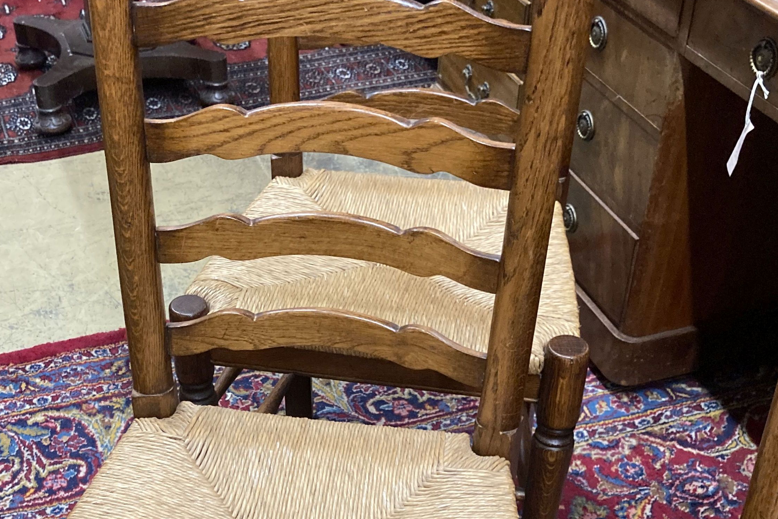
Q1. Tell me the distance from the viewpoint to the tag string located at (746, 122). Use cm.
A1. Approximately 191 centimeters.

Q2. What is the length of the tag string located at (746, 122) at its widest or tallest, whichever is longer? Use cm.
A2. Somewhere around 13 centimeters.

